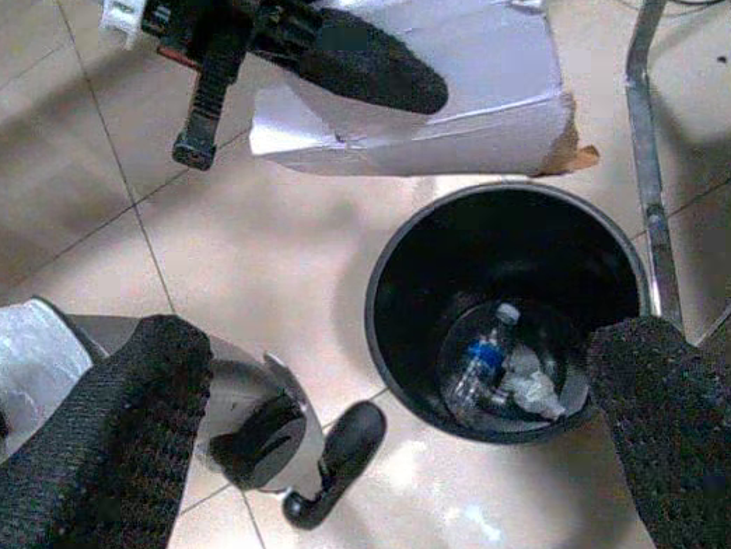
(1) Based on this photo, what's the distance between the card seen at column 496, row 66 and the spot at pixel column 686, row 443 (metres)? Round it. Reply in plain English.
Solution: Looks like 0.19 metres.
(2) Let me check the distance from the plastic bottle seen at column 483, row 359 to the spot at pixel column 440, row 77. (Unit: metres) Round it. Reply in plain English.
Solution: Estimated: 0.47 metres.
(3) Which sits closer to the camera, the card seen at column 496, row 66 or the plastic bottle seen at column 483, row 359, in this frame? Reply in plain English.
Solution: The card is closer.
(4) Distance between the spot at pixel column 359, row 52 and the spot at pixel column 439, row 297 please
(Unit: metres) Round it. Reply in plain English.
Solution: I'd say 0.46 metres.
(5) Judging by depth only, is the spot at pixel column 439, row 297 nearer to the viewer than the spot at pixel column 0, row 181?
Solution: Yes
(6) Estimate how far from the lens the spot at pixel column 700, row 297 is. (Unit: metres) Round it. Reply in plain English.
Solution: About 0.65 metres from the camera.
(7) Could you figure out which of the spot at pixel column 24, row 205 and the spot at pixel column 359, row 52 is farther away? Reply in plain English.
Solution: I think the spot at pixel column 24, row 205.
